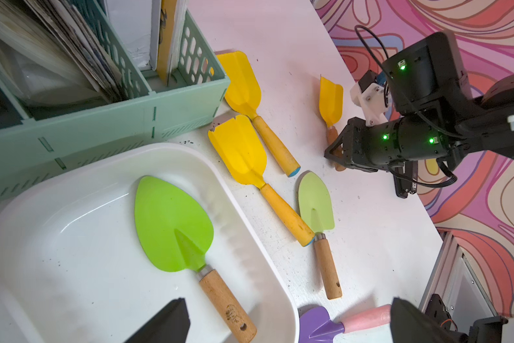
**Question:** After turning this image 90 degrees to the left, is the green trowel at (172, 220) in the top or bottom half?
**Answer:** bottom

**Question:** After turning the picture upside down, would the chipped yellow shovel at (235, 140) end up nearer the top edge than the green trowel at (172, 220)?
**Answer:** no

